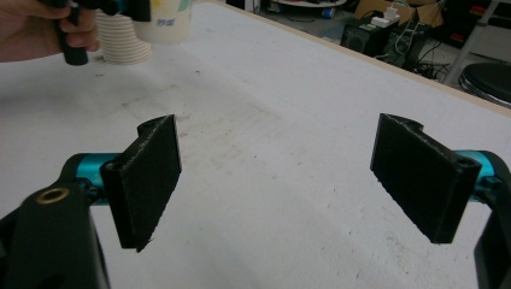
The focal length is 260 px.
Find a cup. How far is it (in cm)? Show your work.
Pixel: (168, 29)
Edges: (134, 22), (191, 22)
Size in pixels = 191 − 134 = 57 px
Real size ≈ 5.2 cm
Depth = focal length × real size / size in pixels = 260 × 5.2 / 57 = 23.7 cm
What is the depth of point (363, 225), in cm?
21.4
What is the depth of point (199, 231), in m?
0.202
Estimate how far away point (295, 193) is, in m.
0.234
